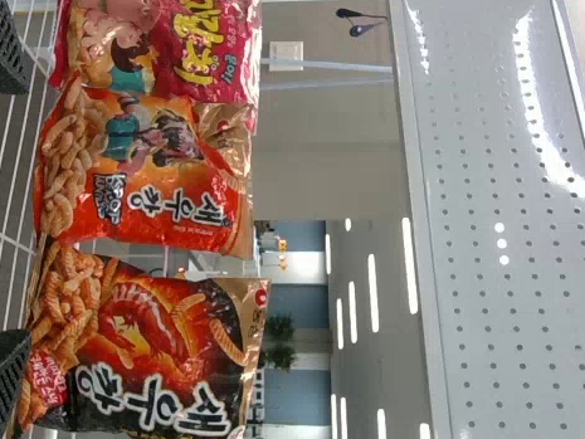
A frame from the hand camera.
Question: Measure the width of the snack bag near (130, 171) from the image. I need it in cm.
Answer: Approximately 19.1 cm.

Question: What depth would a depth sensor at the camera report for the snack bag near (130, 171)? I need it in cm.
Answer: About 44.6 cm from the camera.

